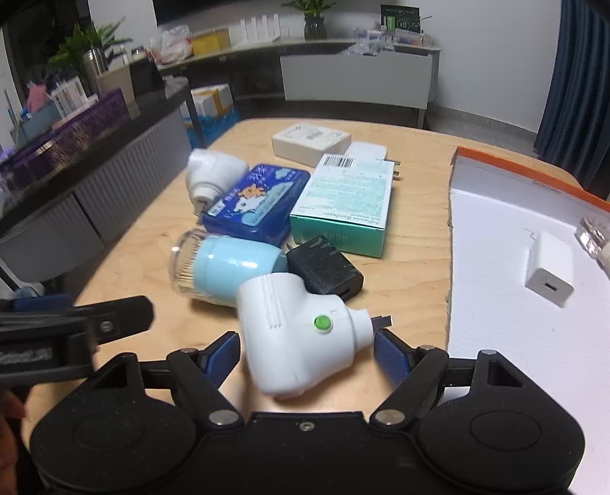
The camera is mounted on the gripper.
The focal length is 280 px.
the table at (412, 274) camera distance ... 0.19 meters.
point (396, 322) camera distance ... 0.17 meters.
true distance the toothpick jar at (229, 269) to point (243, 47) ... 1.39 meters.
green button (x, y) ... (323, 323)
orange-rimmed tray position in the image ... (496, 289)
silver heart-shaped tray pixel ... Silver heart-shaped tray not visible.
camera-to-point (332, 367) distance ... 0.13 meters.
